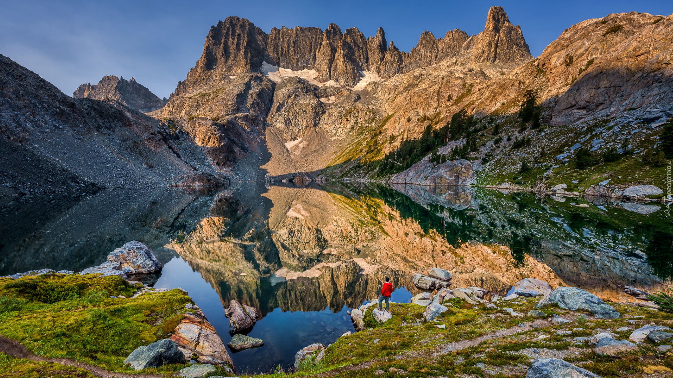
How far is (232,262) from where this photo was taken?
2767cm

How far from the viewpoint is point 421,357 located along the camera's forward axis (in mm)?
9844

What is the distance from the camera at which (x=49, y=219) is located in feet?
145

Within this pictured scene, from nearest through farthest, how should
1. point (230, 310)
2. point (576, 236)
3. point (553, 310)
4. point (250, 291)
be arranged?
1. point (553, 310)
2. point (230, 310)
3. point (250, 291)
4. point (576, 236)

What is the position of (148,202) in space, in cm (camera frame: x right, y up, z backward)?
(-5194, -364, -7388)

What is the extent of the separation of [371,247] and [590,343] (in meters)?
24.0

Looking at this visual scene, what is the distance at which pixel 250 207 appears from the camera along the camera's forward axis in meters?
66.1

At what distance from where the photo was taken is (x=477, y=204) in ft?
188

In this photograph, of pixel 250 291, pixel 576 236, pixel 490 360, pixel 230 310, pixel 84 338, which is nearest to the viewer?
pixel 490 360

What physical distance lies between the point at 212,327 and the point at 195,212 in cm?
5025

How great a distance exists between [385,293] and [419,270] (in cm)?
1065

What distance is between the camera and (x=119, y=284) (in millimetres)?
17891

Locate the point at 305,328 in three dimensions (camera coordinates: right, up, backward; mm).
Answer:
(-1914, -8693, -16656)

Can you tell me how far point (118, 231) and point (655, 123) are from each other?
388 feet

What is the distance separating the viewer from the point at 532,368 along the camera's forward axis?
6645 mm

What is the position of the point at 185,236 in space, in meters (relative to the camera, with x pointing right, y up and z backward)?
(-21.03, -6.65, -37.12)

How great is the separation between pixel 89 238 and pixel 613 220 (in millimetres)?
67498

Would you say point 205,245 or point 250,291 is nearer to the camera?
point 250,291

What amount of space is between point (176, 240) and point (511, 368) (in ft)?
124

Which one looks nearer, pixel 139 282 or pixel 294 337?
pixel 294 337

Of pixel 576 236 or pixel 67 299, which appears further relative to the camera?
pixel 576 236

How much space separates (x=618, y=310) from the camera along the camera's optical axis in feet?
43.6

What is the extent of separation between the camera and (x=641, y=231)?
29.2 metres
